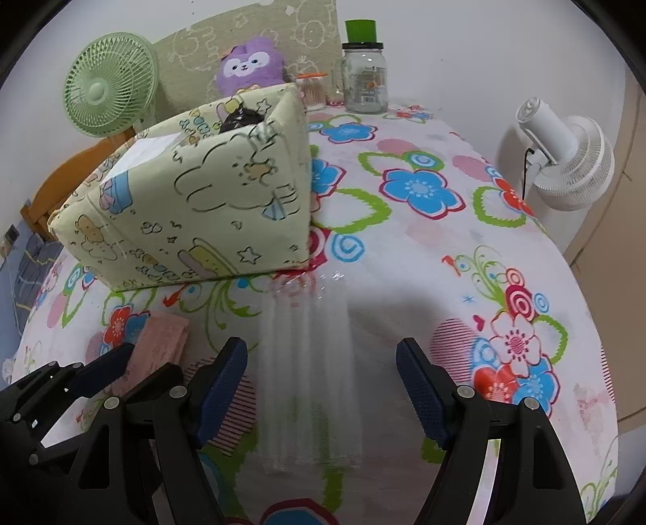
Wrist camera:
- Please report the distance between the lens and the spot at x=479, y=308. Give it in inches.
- 5.1 inches
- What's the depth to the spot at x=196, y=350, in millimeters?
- 136 millimeters
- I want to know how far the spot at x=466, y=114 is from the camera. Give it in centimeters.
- 44.1 centimeters
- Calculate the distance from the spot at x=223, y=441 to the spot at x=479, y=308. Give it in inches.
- 6.4 inches
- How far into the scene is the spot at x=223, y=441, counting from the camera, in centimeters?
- 10.1 centimeters
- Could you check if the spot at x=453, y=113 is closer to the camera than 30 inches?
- yes
